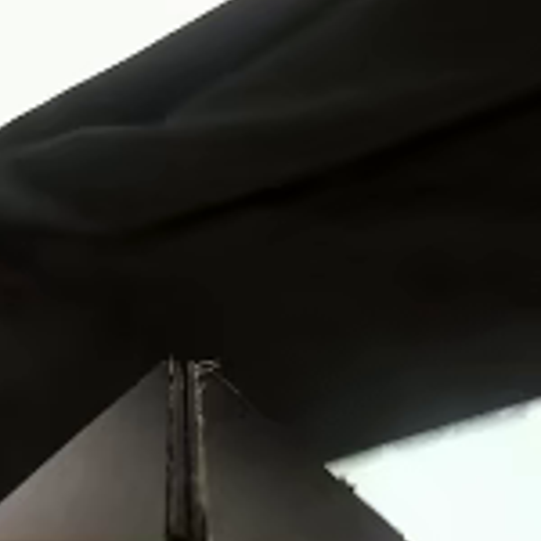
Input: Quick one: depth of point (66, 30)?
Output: around 379 mm
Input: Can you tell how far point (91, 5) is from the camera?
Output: around 390 mm
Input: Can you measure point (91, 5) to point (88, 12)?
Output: around 5 mm
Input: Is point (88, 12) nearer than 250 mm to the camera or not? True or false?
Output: false
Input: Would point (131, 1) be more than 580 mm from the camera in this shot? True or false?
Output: false
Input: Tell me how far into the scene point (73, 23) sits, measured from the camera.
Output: around 382 mm
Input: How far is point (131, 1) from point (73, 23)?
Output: around 35 mm
